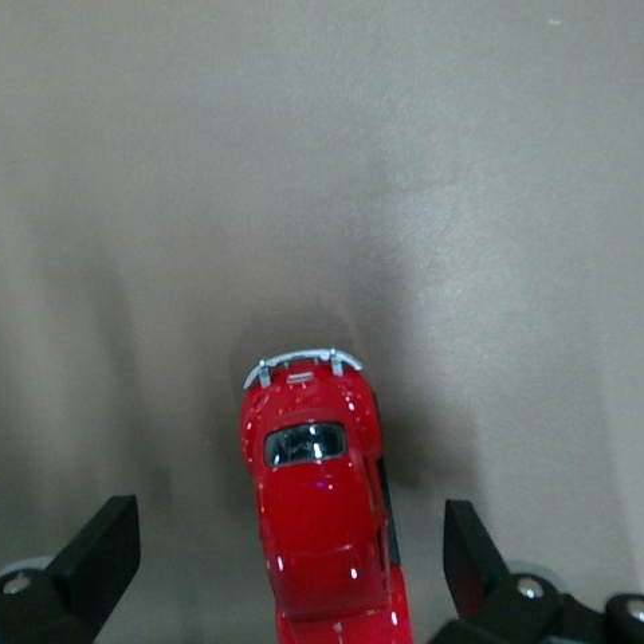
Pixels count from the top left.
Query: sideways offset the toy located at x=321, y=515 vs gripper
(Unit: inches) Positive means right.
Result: +0.3
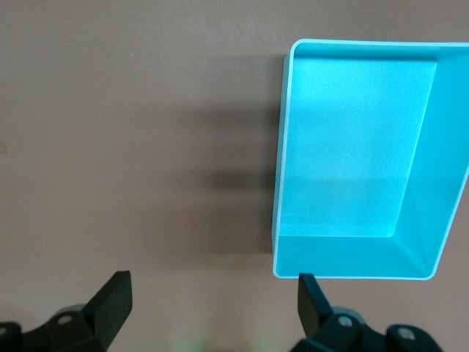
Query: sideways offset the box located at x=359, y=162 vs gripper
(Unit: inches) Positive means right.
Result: +8.4
